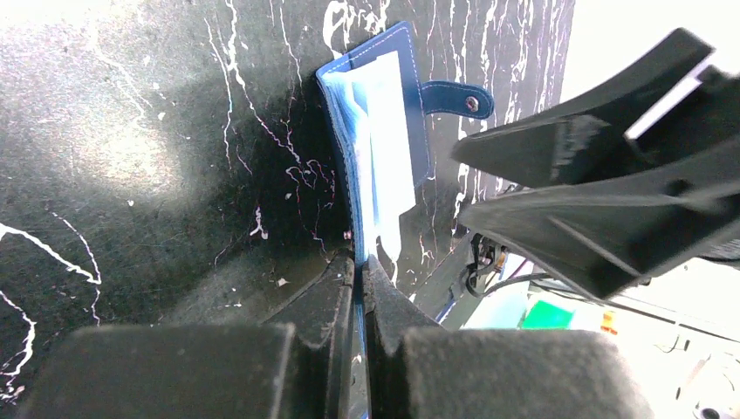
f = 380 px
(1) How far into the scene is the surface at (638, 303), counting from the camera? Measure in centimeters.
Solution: Looks like 69.9 cm.
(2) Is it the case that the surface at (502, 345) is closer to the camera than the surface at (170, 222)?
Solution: Yes
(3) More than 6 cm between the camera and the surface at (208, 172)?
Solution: Yes
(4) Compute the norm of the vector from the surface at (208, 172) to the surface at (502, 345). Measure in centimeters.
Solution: 13.0 cm
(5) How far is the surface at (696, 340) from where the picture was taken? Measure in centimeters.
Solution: Roughly 67.3 cm from the viewpoint.
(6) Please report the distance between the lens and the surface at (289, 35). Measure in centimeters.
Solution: The depth is 15.4 cm.
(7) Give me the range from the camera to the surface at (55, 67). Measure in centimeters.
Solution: The depth is 9.7 cm.
